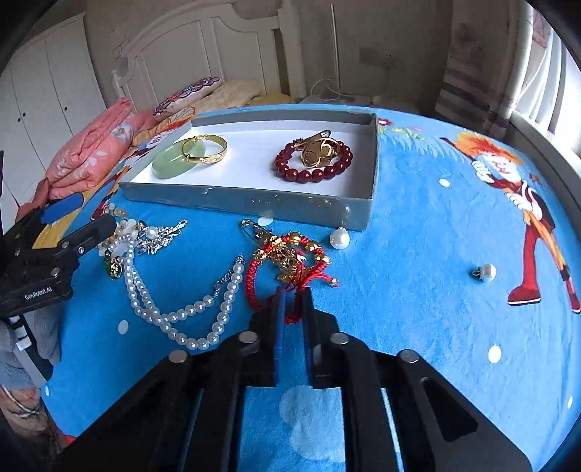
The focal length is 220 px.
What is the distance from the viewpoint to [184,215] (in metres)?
0.198

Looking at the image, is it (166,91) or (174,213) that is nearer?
(174,213)

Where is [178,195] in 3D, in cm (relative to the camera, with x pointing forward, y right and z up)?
(19.0, -10.8, 4.3)

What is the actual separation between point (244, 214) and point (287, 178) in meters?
0.052

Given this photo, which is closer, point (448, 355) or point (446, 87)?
point (448, 355)

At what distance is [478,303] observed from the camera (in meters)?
0.110

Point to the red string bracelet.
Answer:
[268, 272]

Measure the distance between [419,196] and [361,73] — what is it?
36.92 inches

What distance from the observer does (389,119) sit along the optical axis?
11.39 inches

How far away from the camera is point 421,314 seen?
0.379 ft

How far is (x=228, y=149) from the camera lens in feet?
0.880

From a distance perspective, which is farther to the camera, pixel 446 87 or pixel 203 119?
pixel 446 87

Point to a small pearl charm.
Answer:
(486,272)

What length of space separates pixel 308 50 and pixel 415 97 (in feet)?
1.732

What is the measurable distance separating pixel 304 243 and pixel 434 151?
21.8 cm

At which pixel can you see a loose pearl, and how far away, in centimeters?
(339, 238), 14.7 centimeters

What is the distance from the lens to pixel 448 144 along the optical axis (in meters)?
0.239

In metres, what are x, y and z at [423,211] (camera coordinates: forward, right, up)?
(0.166, 0.112, 0.024)

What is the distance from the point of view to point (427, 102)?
29.24 inches

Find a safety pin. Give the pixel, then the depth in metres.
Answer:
[254, 228], 0.174 metres

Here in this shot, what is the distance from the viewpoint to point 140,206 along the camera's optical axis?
223 mm
